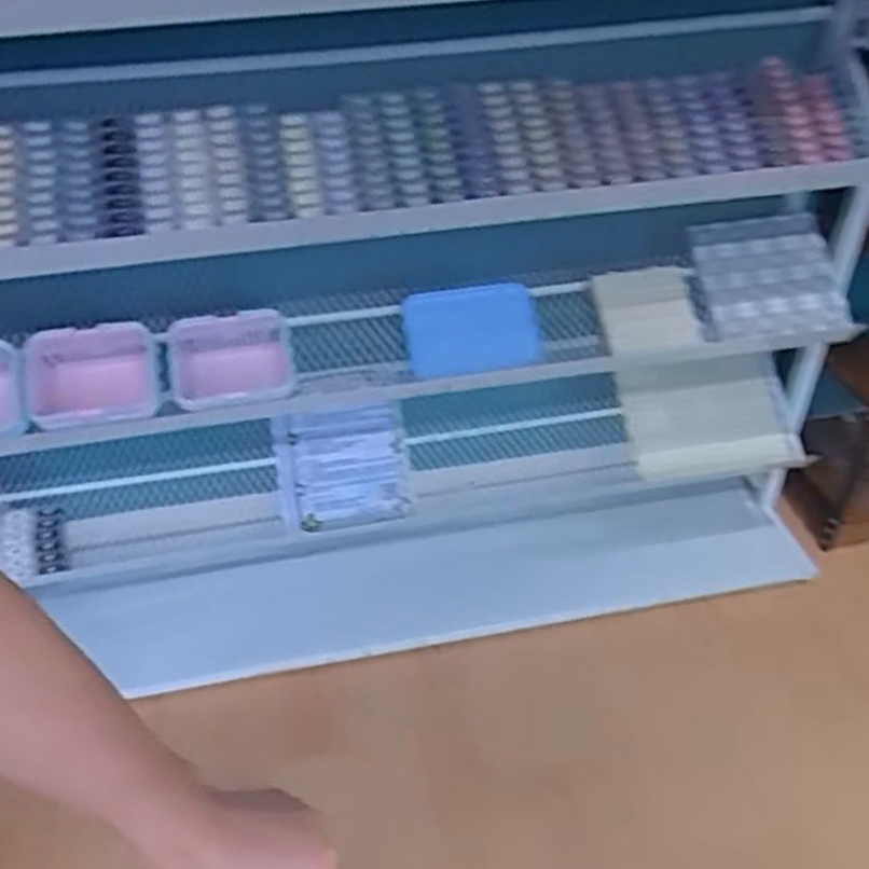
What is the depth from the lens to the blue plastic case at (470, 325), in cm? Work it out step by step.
Edge pixels: (404, 338), (536, 322)
Physical size across the line of sight: about 21.3 cm
Size in pixels = sqrt((536 - 404)^2 + (338 - 322)^2) = 133 px
Focal length: about 810 px
Distance from the camera = focal length * physical size / size in pixels = 810 * 21.3 / 133 = 129.7 cm
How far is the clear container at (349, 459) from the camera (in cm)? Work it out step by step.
Edge pixels: (276, 478), (410, 462)
Physical size across the line of sight: about 23.0 cm
Size in pixels = sqrt((410 - 276)^2 + (478 - 462)^2) = 135 px
Distance from the camera = focal length * physical size / size in pixels = 810 * 23.0 / 135 = 138.0 cm
